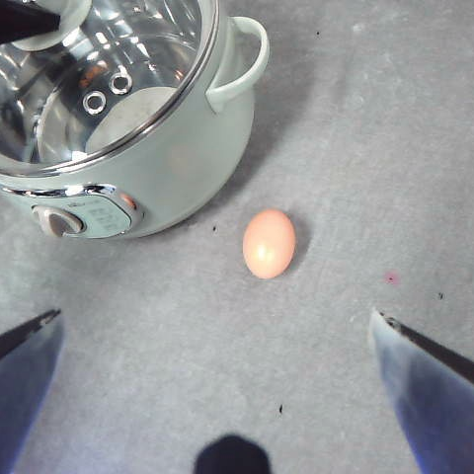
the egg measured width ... 41 millimetres
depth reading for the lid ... 417 millimetres
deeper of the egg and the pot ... the pot
